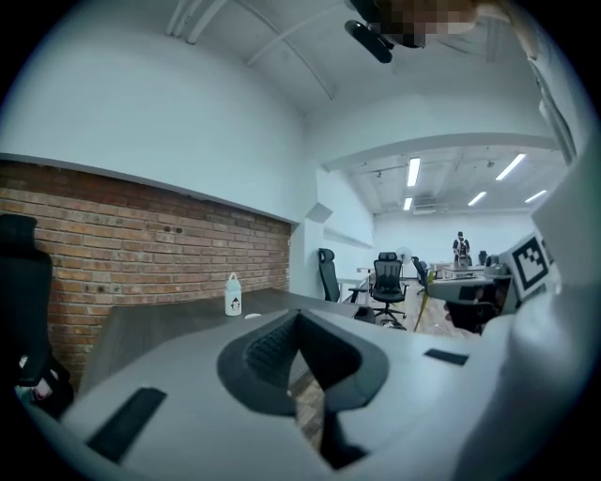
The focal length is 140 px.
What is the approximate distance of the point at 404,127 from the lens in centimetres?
96.0

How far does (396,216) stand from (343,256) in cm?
374.7

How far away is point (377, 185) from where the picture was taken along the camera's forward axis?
3.631 meters

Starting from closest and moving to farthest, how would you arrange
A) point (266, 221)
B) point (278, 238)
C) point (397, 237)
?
point (266, 221), point (278, 238), point (397, 237)

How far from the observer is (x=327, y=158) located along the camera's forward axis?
4.763ft

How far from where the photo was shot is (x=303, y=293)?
1.374m

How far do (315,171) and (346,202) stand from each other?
58.69 inches

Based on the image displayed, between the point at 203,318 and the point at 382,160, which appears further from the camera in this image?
the point at 382,160

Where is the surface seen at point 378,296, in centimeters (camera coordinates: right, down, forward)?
(118.6, 84.1, 189.2)

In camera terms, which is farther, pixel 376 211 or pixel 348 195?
pixel 376 211

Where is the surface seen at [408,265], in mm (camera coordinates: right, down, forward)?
(3878, 895, 4340)

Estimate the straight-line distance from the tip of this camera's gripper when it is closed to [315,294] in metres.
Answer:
1.497

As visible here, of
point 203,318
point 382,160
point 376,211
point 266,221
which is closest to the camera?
point 203,318

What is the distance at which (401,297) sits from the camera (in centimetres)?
175.0

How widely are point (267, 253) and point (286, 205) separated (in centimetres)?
48.4

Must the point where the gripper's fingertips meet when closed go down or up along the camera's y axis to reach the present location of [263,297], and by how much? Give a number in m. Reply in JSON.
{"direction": "down", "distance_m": 0.360}

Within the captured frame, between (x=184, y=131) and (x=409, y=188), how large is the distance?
511.2 cm

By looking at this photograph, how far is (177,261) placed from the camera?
26.86 inches

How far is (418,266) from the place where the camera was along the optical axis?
2918 millimetres

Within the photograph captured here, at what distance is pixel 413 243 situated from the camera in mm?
4441

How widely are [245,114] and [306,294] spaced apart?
1.764 meters

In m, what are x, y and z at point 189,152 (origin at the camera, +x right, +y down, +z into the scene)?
(-0.646, -0.514, 0.625)

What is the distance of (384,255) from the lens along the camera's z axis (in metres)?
2.364

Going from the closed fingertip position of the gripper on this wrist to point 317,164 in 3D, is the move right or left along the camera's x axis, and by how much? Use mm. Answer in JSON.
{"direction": "right", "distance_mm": 189}

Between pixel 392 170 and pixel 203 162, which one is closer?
pixel 203 162

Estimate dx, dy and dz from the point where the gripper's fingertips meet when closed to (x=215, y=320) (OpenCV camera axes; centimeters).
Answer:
(-40.1, 32.1, 44.2)

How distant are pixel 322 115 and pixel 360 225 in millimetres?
2667
